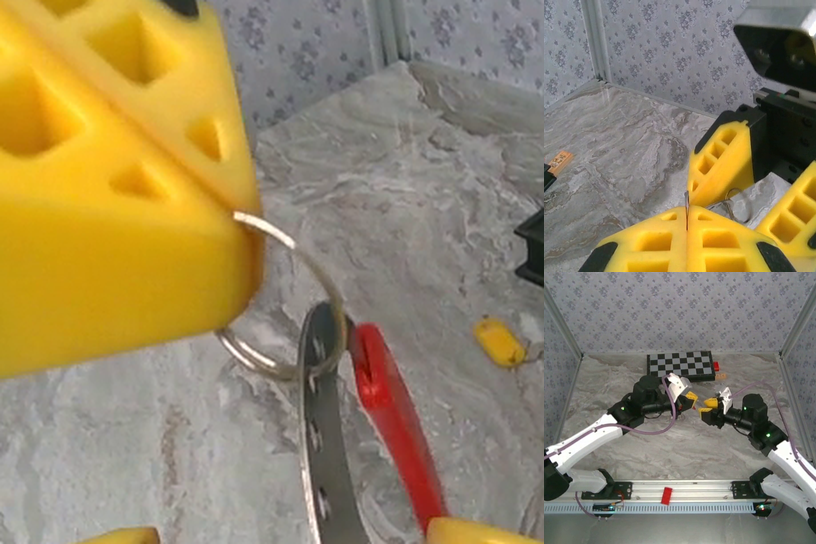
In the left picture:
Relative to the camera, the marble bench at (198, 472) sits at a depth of 46 cm.
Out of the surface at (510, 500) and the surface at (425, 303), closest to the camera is the surface at (510, 500).
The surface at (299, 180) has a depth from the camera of 71 cm.
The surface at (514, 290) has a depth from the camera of 52 cm.
